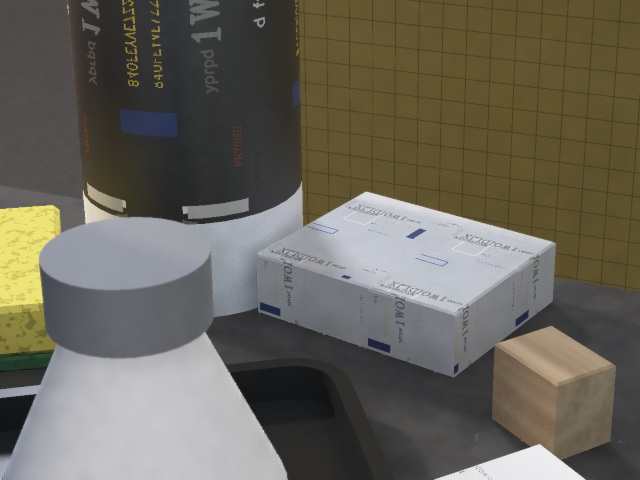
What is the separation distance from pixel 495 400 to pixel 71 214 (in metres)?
0.249

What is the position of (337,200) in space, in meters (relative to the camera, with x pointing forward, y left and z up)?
(1.055, -0.012, 0.027)

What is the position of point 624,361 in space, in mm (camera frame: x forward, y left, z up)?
(560, -111, -44)

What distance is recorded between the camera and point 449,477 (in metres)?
0.442

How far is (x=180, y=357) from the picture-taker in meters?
0.267

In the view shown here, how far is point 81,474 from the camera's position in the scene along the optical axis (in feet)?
0.871

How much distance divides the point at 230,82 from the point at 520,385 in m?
0.154

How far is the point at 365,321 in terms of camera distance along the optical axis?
56.5cm

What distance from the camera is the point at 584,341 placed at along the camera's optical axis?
1.882 feet

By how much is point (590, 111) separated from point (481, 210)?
0.341 ft

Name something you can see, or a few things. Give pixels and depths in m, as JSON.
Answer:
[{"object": "block", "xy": [553, 392], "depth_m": 0.488}]

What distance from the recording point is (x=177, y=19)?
0.545 metres

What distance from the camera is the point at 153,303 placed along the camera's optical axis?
257mm

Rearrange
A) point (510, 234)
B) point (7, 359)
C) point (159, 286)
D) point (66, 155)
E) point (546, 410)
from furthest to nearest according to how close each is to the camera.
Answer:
point (66, 155) → point (510, 234) → point (7, 359) → point (546, 410) → point (159, 286)

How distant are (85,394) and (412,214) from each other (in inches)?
14.25

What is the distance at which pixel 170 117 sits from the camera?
56.0 cm

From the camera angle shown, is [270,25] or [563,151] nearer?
[270,25]

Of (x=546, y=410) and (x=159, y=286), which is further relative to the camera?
(x=546, y=410)
